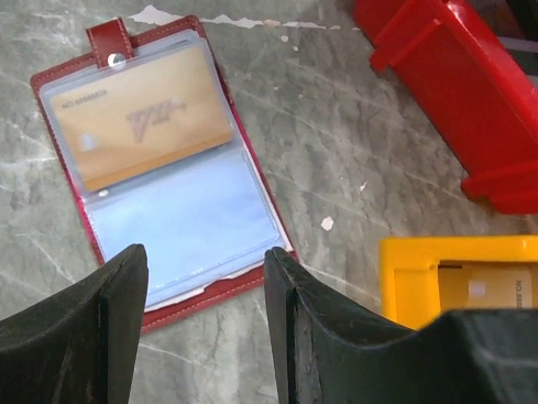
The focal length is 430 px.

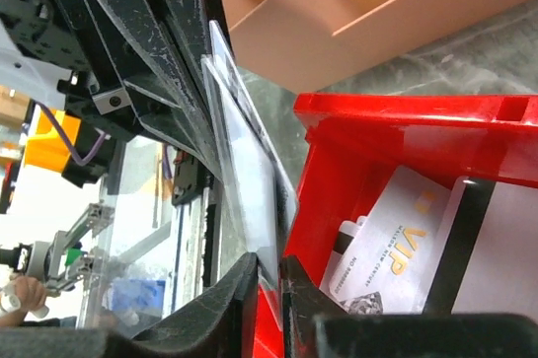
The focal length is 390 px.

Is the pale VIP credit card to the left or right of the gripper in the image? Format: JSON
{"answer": "right"}
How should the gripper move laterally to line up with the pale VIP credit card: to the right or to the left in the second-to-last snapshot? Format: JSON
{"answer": "left"}
